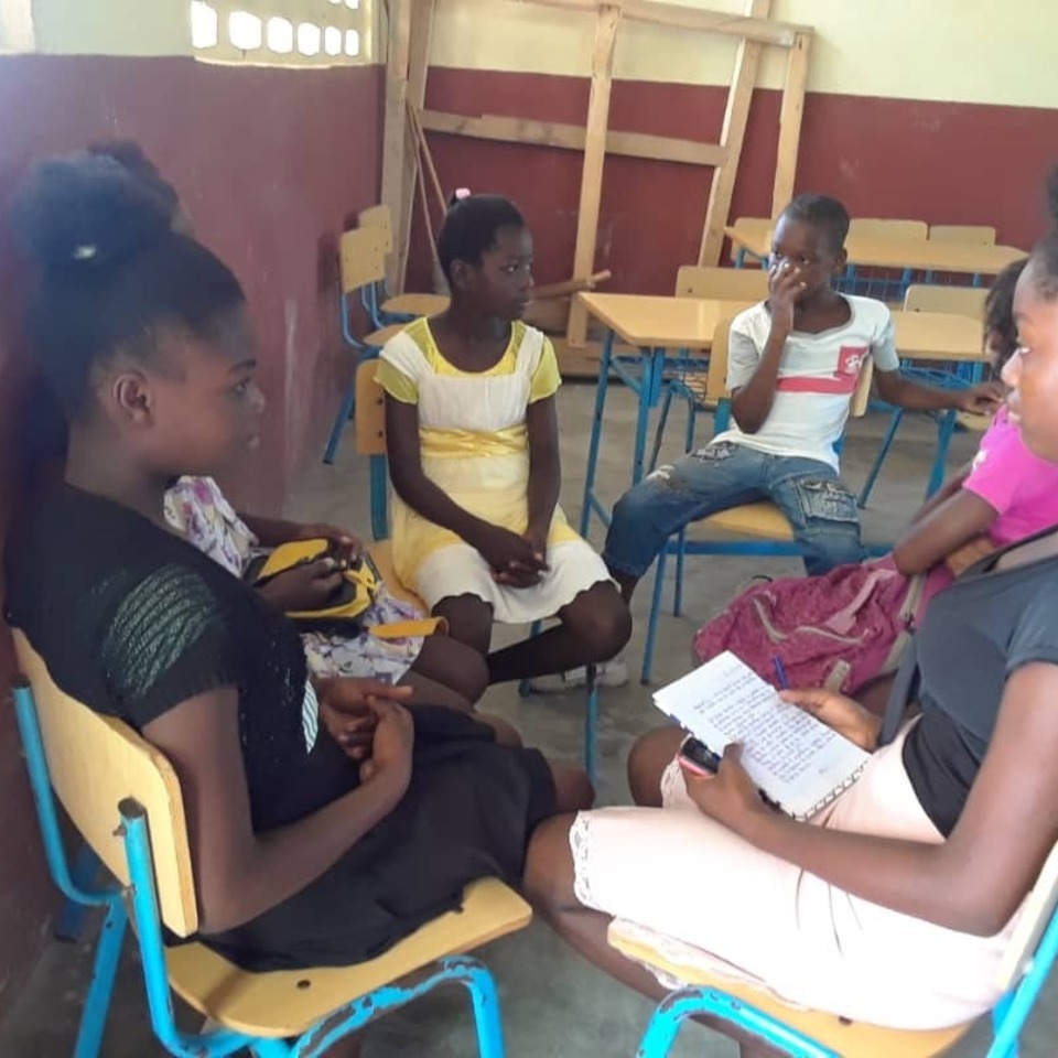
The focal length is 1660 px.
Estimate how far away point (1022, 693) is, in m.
1.542
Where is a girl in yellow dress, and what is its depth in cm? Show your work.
Position in the image: (489, 463)
Edge pixels: (453, 205), (526, 675)
Apparent size = √((526 - 453)² + (675 - 205)²) = 476 px
True size ≈ 73.2 cm
Depth = focal length × true size / apparent size = 1660 × 73.2 / 476 = 255.3 cm
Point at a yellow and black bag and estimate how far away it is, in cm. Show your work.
Position in the image: (343, 595)
Edge pixels: (261, 556), (444, 633)
Apparent size = √((444 - 261)² + (633 - 556)²) = 199 px
True size ≈ 26.1 cm
Depth = focal length × true size / apparent size = 1660 × 26.1 / 199 = 217.7 cm
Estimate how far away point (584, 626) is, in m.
2.497
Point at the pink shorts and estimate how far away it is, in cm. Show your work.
Position in the image: (785, 905)
Edge pixels: (570, 839), (993, 971)
Apparent size = √((993 - 570)² + (971 - 839)²) = 443 px
True size ≈ 46.0 cm
Depth = focal length × true size / apparent size = 1660 × 46.0 / 443 = 172.4 cm
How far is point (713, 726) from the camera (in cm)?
193.3
